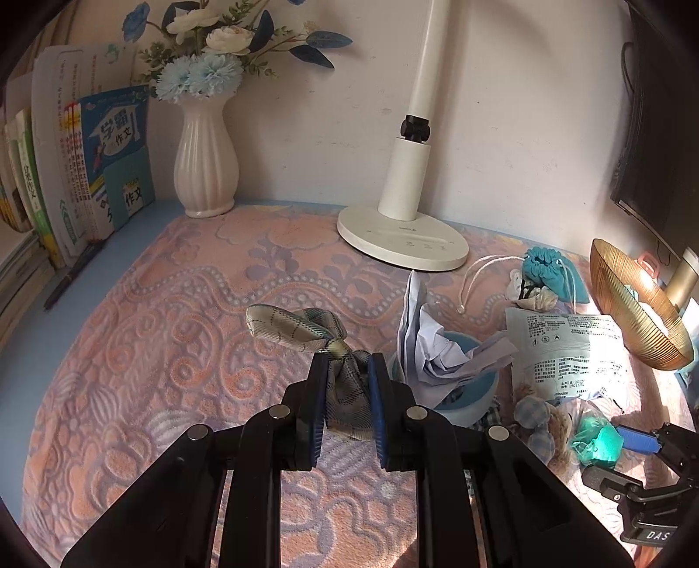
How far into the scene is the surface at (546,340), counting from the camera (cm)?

16.4

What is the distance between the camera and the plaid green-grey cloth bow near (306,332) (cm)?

12.7

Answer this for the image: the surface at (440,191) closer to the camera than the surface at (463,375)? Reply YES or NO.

NO

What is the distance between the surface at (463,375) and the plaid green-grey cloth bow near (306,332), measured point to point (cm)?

7.4

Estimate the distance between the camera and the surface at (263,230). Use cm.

28.1

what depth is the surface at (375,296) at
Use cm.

22.4

